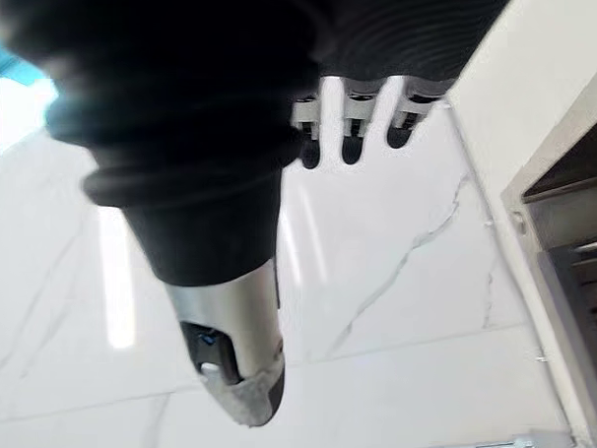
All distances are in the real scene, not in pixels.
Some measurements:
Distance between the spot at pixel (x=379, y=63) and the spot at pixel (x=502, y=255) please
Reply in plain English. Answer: Approximately 18.3 inches.
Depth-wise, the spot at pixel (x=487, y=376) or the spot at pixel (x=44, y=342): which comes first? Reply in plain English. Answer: Pretty sure it's the spot at pixel (x=487, y=376).
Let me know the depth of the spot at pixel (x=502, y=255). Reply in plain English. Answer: Roughly 17.5 inches from the viewpoint.
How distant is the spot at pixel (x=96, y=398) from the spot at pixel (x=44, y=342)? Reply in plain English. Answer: Approximately 7.4 inches.
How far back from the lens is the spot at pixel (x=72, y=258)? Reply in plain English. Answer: Approximately 24.6 inches.
